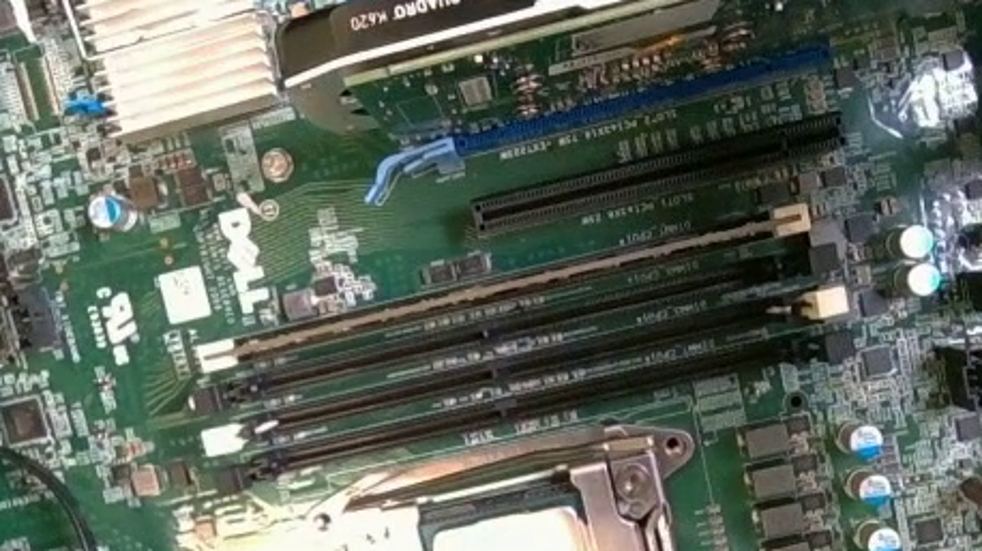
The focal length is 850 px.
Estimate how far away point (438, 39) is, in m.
0.142
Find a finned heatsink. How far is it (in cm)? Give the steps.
Location: (172, 33)
Endpoints: (92, 53), (253, 9)
Apparent size = sqrt((253 - 92)^2 + (53 - 9)^2) = 167 px
Actual size ≈ 4.2 cm
Depth = focal length * actual size / apparent size = 850 * 4.2 / 167 = 21.4 cm
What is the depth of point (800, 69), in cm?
20.5
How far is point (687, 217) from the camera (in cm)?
21.2
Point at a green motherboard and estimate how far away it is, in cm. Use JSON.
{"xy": [254, 440], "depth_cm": 21.5}
